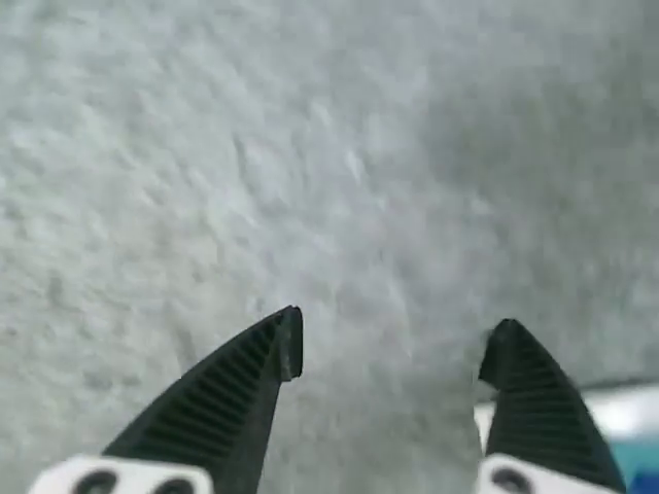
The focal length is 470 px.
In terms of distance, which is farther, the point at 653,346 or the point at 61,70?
the point at 653,346

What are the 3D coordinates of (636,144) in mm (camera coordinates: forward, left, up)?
(175, -116, 37)

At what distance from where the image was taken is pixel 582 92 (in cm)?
16.8

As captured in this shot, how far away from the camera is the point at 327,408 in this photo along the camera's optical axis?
0.23m

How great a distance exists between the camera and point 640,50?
16.2cm

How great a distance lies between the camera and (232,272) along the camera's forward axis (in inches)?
7.93

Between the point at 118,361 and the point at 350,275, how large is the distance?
0.391 ft

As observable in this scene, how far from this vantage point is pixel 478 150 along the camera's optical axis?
0.581 ft

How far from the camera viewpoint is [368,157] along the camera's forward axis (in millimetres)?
179

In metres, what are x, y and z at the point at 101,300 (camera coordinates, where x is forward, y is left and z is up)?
(0.209, 0.100, -0.025)

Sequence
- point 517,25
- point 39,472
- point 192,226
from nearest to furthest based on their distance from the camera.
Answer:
point 517,25, point 192,226, point 39,472

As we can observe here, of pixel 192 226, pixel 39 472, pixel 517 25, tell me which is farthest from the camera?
pixel 39 472

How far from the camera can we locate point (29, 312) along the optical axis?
21.3cm

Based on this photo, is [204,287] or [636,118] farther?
[204,287]

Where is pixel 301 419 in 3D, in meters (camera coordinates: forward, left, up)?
(0.234, 0.012, -0.088)

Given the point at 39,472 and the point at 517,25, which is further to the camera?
the point at 39,472

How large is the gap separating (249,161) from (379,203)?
0.05m

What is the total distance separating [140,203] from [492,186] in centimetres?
14.0

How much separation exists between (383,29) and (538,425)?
0.13 metres

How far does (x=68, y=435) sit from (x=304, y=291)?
6.02 inches

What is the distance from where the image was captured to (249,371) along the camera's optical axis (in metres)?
0.11

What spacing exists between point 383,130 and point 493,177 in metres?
0.05

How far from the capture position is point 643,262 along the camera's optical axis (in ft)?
0.64
